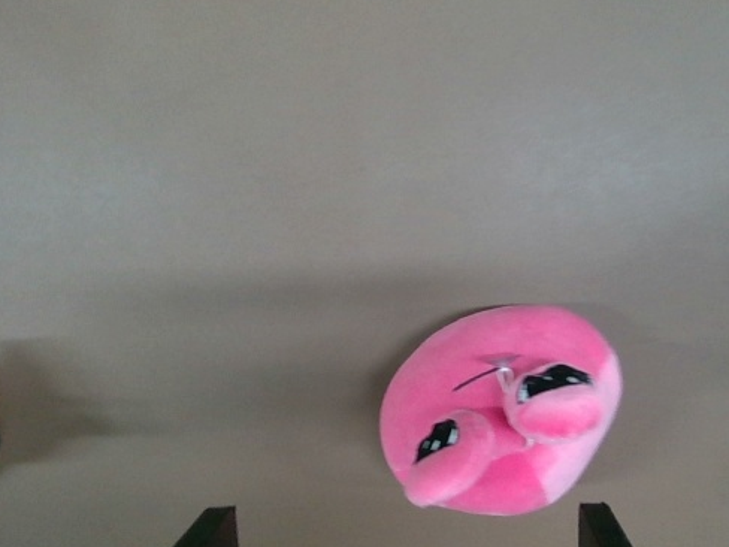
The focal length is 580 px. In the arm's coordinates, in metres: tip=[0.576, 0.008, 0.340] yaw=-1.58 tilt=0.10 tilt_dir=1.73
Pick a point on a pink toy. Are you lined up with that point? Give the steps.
Pink toy: at (498, 411)
Spot straight below the gripper: (464, 337)
Offset right in the image ~ 0.024 m
Offset up in the image ~ -0.035 m
Image right, in the arm's axes = (cos(yaw), sin(yaw)) = (cos(-1.58), sin(-1.58)) = (-0.009, -1.000)
Image up, in the arm's axes = (-sin(yaw), cos(yaw)) = (1.000, -0.009)
Move = offset right * image right + offset up * image up = 0.024 * (-0.009, -1.000) + (-0.035) * (1.000, -0.009) = (-0.035, -0.024) m
New position = tip + move = (0.576, 0.008) + (-0.035, -0.024) = (0.541, -0.016) m
Length of the move = sqrt((-0.035)**2 + (-0.024)**2) = 0.042 m
Lined up (within 0.02 m)? 0.042 >= 0.02, so no
